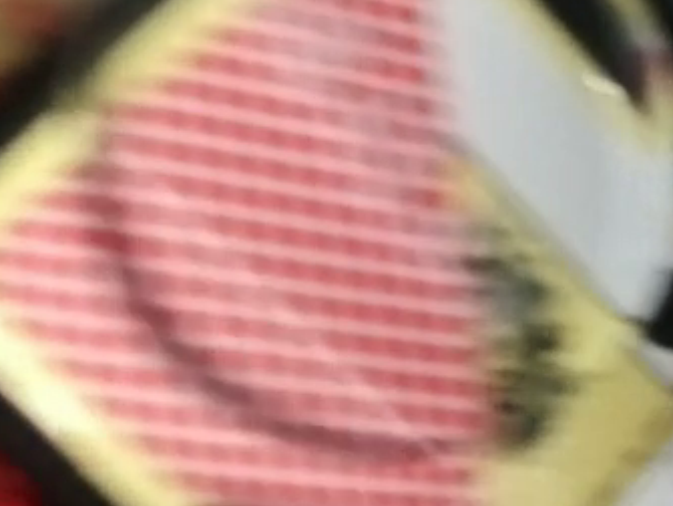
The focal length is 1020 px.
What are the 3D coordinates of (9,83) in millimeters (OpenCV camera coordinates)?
(-31, -16, 94)

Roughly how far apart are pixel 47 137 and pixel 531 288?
0.05 meters

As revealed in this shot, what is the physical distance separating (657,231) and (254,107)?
4.4cm

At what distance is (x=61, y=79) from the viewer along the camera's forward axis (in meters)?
0.10

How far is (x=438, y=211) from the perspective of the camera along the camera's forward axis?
0.10m

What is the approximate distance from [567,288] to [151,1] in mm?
51

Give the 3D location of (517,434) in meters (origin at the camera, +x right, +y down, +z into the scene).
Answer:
(0.019, 0.019, 0.104)

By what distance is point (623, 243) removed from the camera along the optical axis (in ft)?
0.35

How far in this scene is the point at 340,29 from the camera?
0.10 meters

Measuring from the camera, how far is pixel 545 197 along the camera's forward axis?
10.4 centimetres

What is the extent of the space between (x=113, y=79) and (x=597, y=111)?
0.05 metres

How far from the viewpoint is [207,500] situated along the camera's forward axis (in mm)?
97

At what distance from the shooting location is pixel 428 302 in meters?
0.10

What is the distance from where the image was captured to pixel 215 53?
9.8cm

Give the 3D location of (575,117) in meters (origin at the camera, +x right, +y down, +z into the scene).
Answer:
(0.025, -0.014, 0.105)

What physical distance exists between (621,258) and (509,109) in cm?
2.0

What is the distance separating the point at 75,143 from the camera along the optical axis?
0.316 feet
